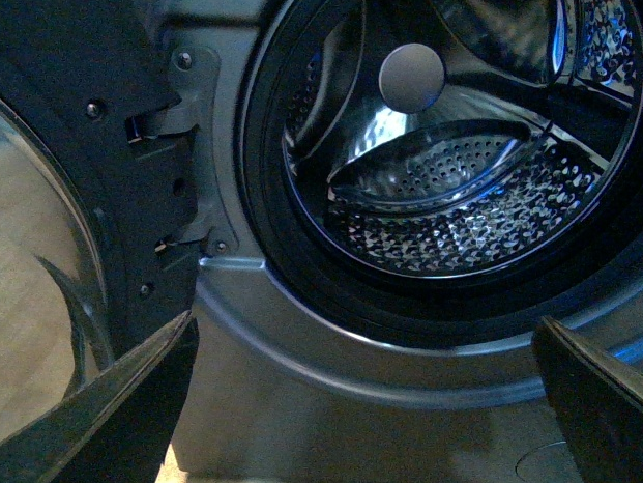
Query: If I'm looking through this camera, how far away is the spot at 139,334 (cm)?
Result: 28.8 centimetres
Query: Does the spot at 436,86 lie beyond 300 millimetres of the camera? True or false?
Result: true
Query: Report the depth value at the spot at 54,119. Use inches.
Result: 7.7 inches
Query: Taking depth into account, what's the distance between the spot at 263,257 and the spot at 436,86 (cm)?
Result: 47.9 centimetres
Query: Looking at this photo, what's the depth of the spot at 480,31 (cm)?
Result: 63.9 centimetres
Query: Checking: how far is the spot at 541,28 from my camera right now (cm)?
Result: 63.1 centimetres
